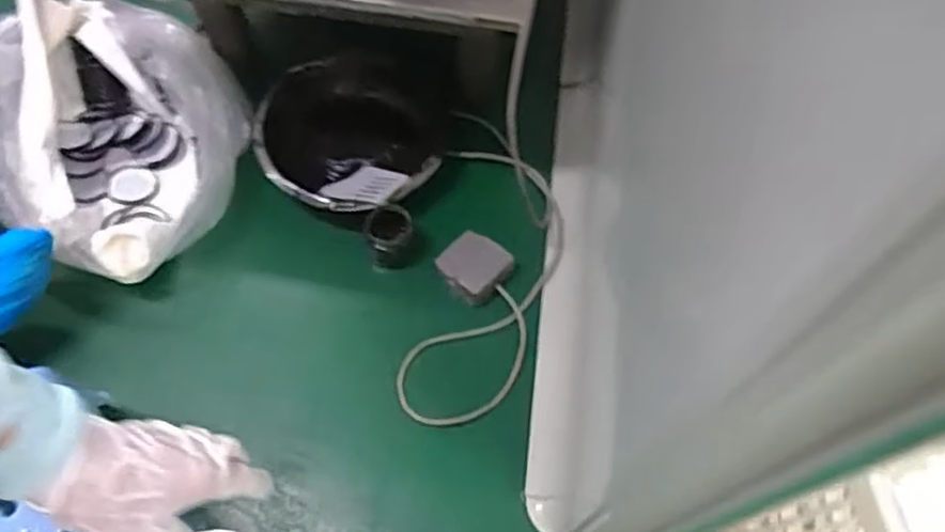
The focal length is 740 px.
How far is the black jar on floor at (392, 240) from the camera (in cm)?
98.3
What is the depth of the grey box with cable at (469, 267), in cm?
98.1
